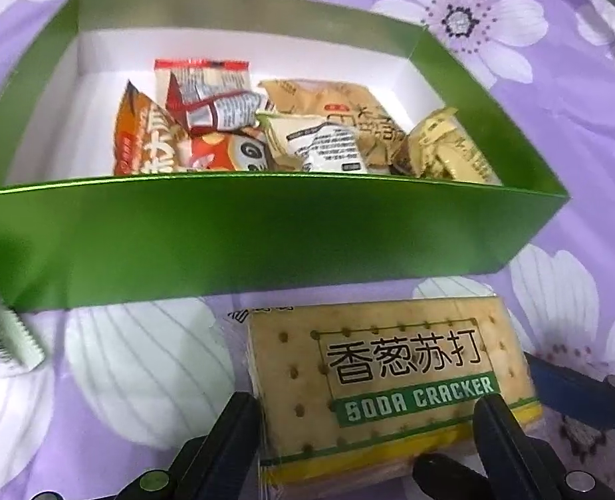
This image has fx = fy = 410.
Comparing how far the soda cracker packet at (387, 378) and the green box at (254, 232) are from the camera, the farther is the green box.
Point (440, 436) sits 111 millimetres from the camera.
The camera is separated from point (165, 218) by 130 millimetres.
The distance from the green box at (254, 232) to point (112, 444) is 94 millimetres.
